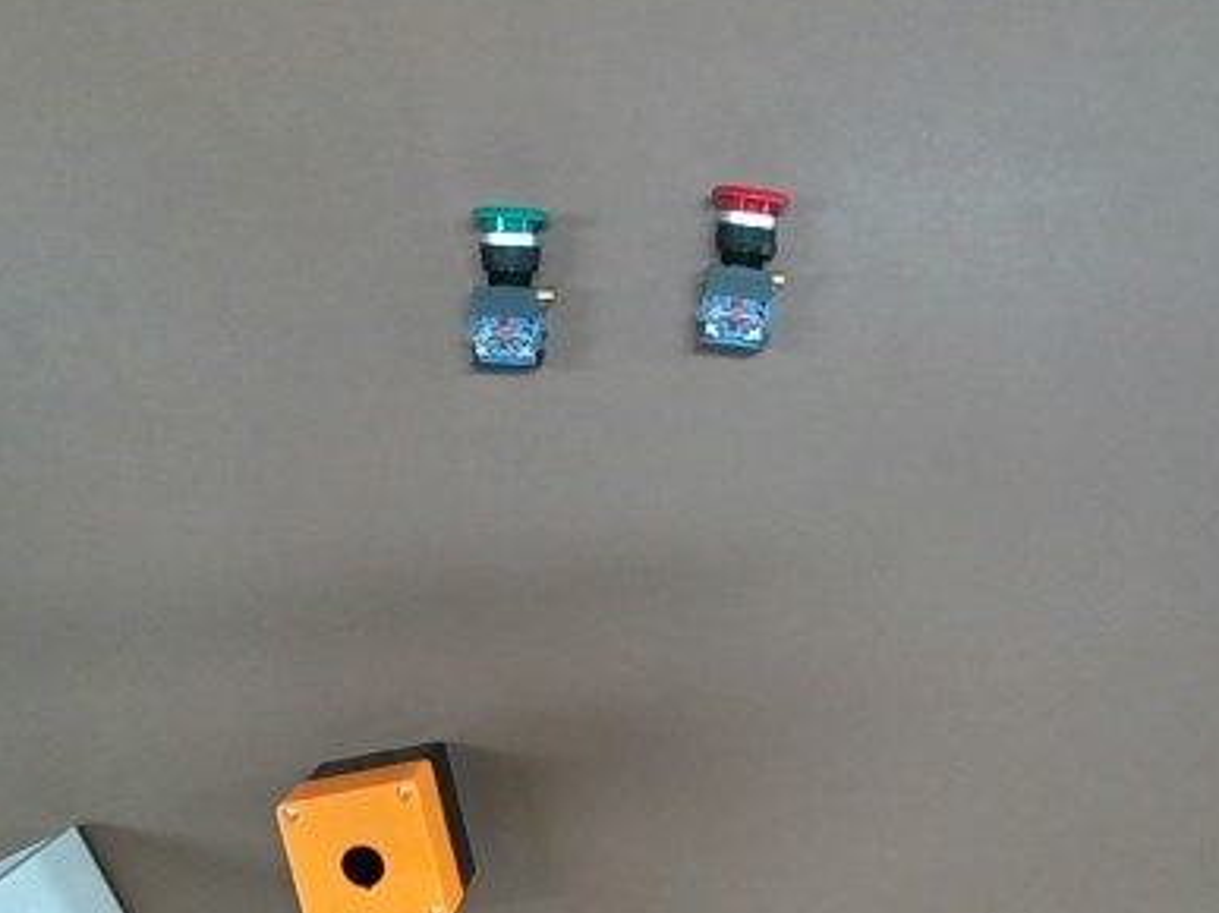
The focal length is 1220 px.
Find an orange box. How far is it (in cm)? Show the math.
Location: (376, 842)
Edges: (290, 866), (466, 828)
Size in pixels = sqrt((466 - 290)^2 + (866 - 828)^2) = 180 px
Real size ≈ 8.8 cm
Distance = focal length * real size / size in pixels = 1220 * 8.8 / 180 = 59.6 cm
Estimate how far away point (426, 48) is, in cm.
60.6
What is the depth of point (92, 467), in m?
0.639
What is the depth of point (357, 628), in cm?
64.7
